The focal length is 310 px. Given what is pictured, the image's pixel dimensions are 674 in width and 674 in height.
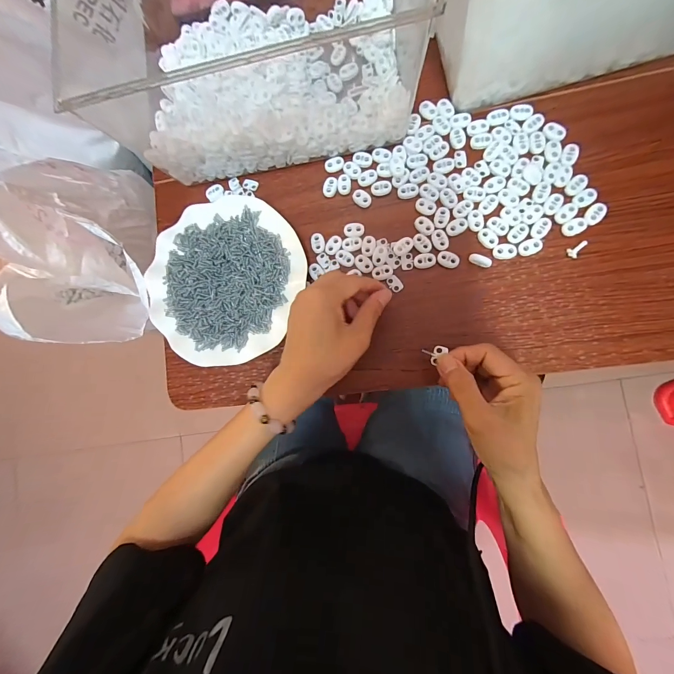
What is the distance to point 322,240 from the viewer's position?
13.76 inches

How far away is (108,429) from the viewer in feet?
5.154

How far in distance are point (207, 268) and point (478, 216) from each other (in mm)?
302

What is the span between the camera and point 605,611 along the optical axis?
268 mm

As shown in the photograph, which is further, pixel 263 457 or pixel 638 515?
pixel 638 515

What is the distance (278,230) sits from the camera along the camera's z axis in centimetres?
34.4

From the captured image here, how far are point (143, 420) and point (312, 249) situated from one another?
6.003 feet

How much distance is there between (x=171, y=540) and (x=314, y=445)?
8.91 inches

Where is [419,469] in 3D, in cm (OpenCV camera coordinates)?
(11.7, 18.7, 43.8)

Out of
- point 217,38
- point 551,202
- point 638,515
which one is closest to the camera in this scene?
point 551,202

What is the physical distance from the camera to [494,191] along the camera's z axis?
324 millimetres

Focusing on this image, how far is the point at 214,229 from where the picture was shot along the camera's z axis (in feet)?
1.162

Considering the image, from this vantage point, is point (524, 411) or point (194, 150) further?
point (194, 150)

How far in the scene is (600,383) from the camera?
0.773m

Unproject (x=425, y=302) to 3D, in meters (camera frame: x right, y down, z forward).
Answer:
(0.096, -0.037, 0.333)

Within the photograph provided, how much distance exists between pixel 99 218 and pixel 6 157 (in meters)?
0.409

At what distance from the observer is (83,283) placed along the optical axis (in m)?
0.457

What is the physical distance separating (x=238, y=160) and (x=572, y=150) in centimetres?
35.0

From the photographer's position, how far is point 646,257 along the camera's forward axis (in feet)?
0.987

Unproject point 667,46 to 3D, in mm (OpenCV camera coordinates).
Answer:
(322, -283, 302)

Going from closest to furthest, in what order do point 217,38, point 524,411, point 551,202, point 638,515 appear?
point 524,411
point 551,202
point 217,38
point 638,515

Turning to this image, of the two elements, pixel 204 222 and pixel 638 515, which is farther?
pixel 638 515

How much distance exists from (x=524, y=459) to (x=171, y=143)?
0.450 m
